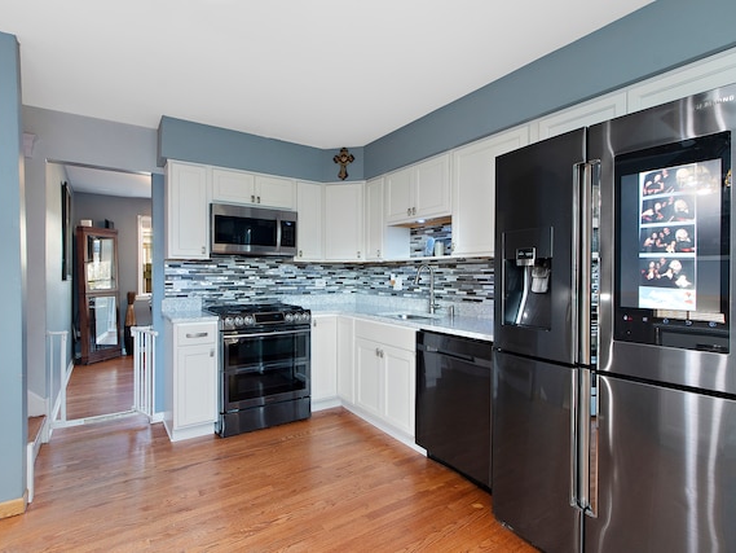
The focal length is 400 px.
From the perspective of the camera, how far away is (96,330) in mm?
5409

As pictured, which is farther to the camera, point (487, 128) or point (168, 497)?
point (487, 128)

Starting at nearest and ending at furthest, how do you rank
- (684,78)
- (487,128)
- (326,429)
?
(684,78), (487,128), (326,429)

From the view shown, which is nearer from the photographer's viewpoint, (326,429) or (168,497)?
(168,497)

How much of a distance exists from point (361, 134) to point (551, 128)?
167cm

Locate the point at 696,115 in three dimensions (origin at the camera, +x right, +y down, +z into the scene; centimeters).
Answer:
(105, -51, 134)

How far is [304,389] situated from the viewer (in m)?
3.35

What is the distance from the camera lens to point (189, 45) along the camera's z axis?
6.89ft

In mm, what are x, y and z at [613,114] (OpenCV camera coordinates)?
(1176, -776, 1988)

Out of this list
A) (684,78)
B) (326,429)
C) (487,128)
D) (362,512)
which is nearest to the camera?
(684,78)

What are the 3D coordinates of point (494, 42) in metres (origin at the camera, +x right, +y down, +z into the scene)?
(0.65, -1.20, 2.11)

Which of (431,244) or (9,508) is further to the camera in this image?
(431,244)

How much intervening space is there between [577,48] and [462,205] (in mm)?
1048

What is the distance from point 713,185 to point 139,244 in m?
6.76

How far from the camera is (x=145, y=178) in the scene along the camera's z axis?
15.4 ft

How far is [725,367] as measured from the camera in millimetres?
1285

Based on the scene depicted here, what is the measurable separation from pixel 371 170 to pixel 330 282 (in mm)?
1227

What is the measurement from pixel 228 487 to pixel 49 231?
2.70 meters

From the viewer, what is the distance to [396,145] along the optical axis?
3.39m

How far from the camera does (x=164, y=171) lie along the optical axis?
3261 millimetres

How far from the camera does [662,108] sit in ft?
4.61

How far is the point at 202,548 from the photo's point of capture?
179 cm

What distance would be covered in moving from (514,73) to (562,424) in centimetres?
194
